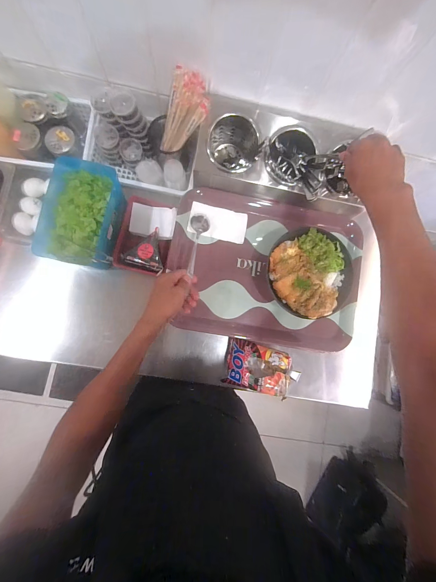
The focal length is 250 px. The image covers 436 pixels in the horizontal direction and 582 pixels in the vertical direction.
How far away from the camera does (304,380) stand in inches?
25.07

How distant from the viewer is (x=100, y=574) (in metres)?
0.376

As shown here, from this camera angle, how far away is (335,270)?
526 mm

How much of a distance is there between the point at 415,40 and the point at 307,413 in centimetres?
152.0

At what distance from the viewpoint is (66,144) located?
560mm

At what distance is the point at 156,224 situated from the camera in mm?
619

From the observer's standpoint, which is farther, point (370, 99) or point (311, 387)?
point (311, 387)

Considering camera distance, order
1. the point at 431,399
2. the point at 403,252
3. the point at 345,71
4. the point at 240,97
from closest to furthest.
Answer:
the point at 431,399
the point at 403,252
the point at 345,71
the point at 240,97

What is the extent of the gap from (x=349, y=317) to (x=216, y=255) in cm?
33.9

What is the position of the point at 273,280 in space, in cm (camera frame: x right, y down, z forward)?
(11.2, -2.1, 50.9)

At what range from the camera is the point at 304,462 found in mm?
1413

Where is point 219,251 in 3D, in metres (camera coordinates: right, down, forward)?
(0.004, -0.090, 0.576)

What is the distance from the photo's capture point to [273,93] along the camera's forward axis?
1.598 feet

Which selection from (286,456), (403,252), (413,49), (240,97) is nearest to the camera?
(403,252)

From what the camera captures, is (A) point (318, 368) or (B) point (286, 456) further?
(B) point (286, 456)

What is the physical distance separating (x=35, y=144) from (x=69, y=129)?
0.271 feet

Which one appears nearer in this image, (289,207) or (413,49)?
(413,49)

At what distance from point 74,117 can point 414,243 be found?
726 mm

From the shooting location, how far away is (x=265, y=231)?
0.580m

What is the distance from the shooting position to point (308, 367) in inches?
24.99

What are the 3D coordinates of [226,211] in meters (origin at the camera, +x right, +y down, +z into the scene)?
(0.019, -0.182, 0.578)

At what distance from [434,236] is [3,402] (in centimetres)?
216.0

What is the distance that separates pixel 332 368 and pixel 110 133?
76.6 cm
